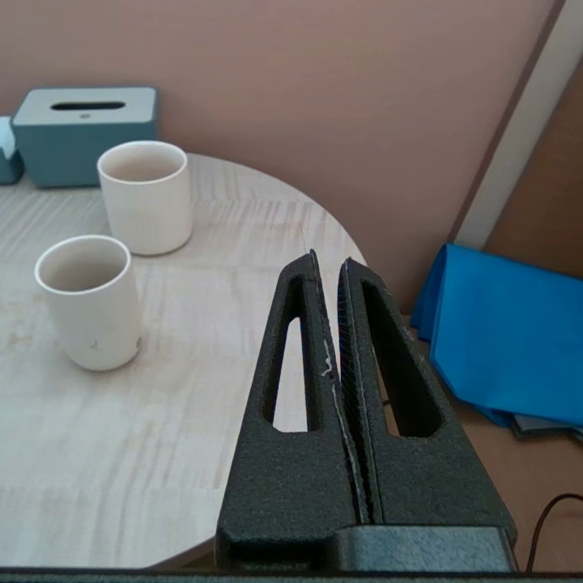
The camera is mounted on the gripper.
Figure out the length of the cup at (142, 168). (Unit: millimeters) Return JSON.
Answer:
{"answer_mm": 128}
Judging by the image, how wide do you think the cup at (142, 168) is (millimeters)? Return JSON.
Answer:
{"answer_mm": 89}
